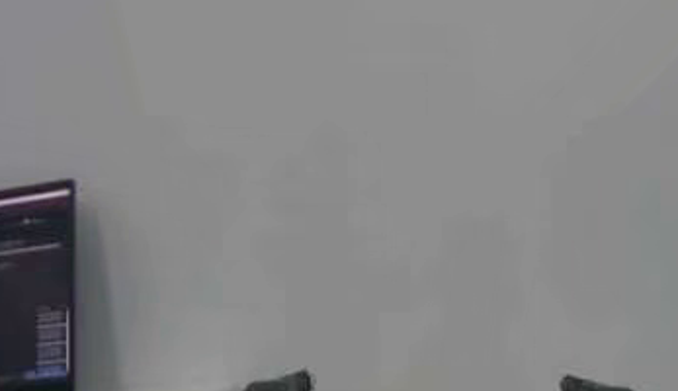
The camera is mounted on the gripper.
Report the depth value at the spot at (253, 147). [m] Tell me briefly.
About 0.77 m.
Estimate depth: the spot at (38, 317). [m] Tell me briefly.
Around 0.79 m.
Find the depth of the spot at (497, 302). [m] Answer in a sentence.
The camera is 0.66 m from the spot at (497, 302).
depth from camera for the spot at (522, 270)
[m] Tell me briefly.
Estimated at 0.66 m.
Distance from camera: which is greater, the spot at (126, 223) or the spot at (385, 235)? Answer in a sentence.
I think the spot at (126, 223).
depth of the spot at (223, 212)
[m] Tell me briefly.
Looks like 0.78 m.
